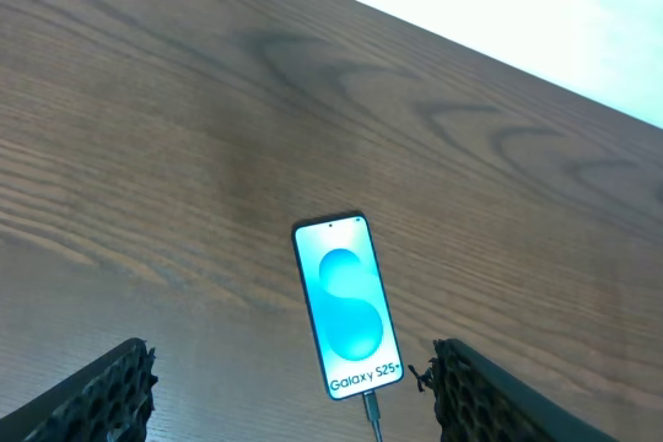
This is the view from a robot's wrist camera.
In the pointing direction, the distance still to close between the jaws and the phone at (352, 327) is 21.1 centimetres.
The left/right displacement of the phone at (352, 327) relative to the tool tip is 5.7 centimetres right.
